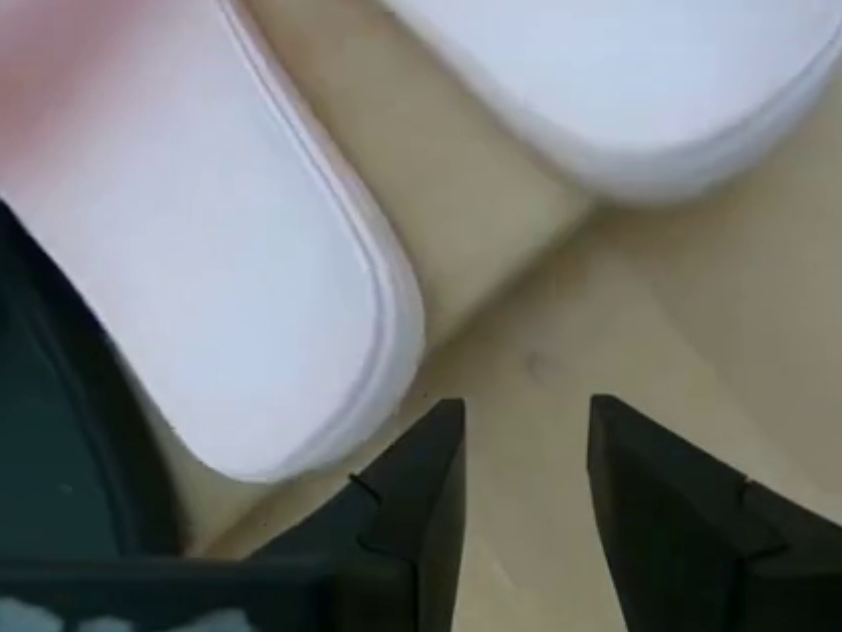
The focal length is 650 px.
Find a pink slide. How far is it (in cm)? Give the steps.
Position in the image: (83, 89)
Edge pixels: (51, 256), (265, 48)
Span in pixels = √((265 − 51)² + (256 − 48)²) = 298 px
Actual span ≈ 8.3 cm
Distance from the camera = focal length × actual span / span in pixels = 650 × 8.3 / 298 = 18.1 cm
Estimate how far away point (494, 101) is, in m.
0.150
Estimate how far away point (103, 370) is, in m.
0.196
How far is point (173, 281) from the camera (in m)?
0.166
